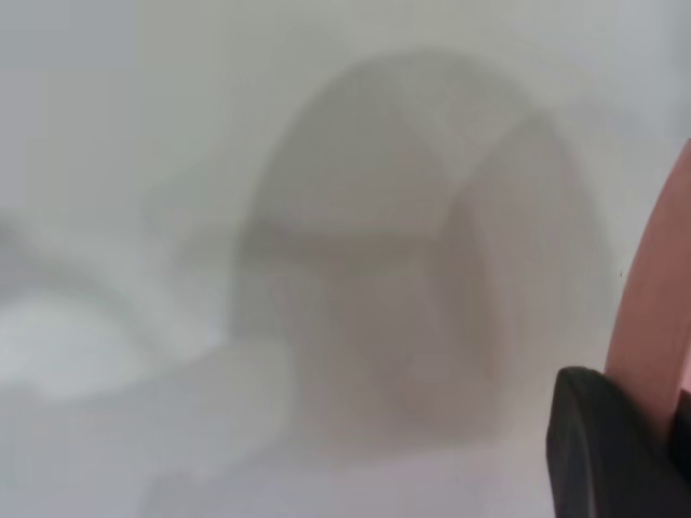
Question: Measure the spot at [319, 192] to the spot at [394, 458], straight line. Answer in inches.
Answer: Approximately 3.4 in.

Question: Length of the straight line joining the spot at [361, 121] and the spot at [217, 58]? Answer in inches.
Answer: Approximately 1.8 in.

Question: Compute the depth of the spot at [361, 121] in camera coordinates. Answer in inches.
Answer: Approximately 7.8 in.

Question: i need the depth for the spot at [404, 498]
Answer in inches.
Answer: Approximately 8.3 in.

Question: How far would I have to move to get from the spot at [323, 455] to the spot at [48, 435] in a straight line? Answer in inches.
Answer: Approximately 3.0 in.

Question: i need the depth for the spot at [217, 58]
Answer in inches.
Answer: Approximately 6.8 in.

Question: what is distance of the spot at [323, 455] to the camera
Answer in inches.
Answer: Approximately 7.5 in.

Question: Find the depth of the spot at [319, 192]. Answer in inches.
Answer: Approximately 7.5 in.

